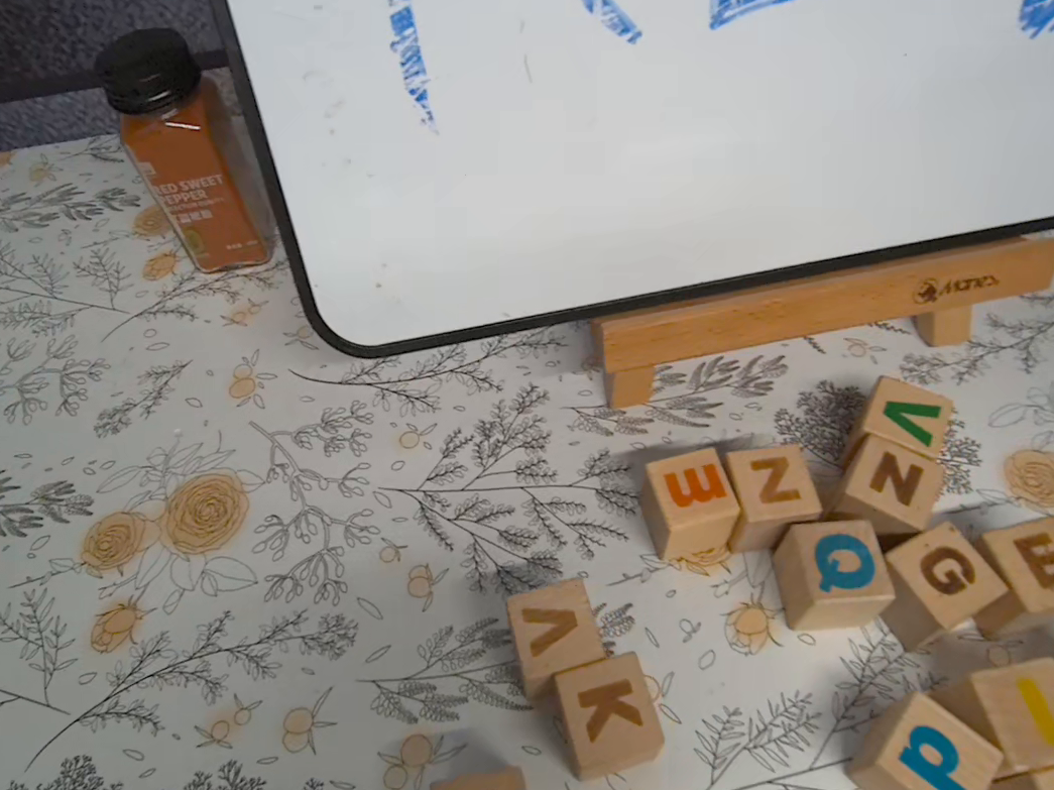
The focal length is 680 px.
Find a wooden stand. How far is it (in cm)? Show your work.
Pixel: (946, 283)
Opposite edges: (602, 364), (1052, 276)
Size in pixels = sqrt((1052 - 602)**2 + (364 - 276)**2) = 459 px
Actual size ~ 19.0 cm
Distance = focal length * actual size / size in pixels = 680 * 19.0 / 459 = 28.1 cm
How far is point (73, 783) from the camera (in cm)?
25.7
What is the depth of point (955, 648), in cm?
25.8
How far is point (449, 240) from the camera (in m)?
0.26
